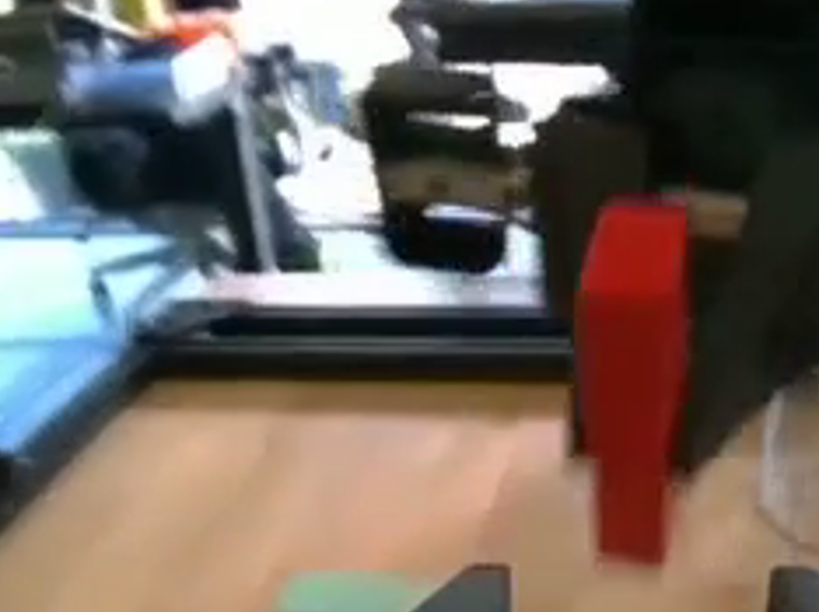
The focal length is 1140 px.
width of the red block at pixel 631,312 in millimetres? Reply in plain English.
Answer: A grasp on the red block at pixel 631,312 requires a jaw opening of about 21 mm.
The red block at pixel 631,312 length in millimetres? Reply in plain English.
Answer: The length of the red block at pixel 631,312 is about 73 mm.
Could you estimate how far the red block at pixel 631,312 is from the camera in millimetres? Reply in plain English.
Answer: The range from the camera to the red block at pixel 631,312 is 202 mm.
